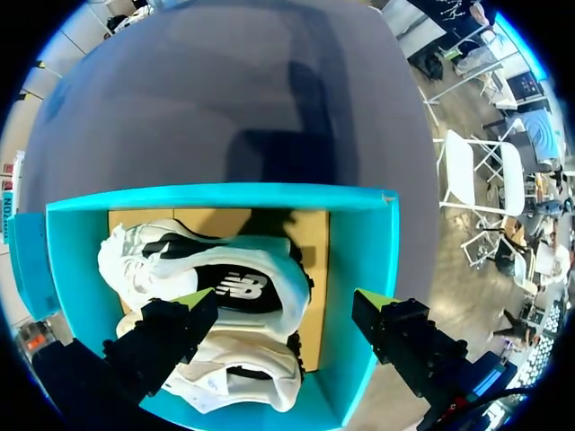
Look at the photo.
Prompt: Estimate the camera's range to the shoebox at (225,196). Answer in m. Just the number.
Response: 0.105

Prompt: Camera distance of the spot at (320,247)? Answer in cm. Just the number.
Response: 24.8

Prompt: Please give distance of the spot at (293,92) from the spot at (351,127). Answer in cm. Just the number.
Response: 10.5

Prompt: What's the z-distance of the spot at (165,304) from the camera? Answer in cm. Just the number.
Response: 6.9

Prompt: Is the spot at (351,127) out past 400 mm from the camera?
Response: no

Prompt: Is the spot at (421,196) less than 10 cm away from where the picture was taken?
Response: no

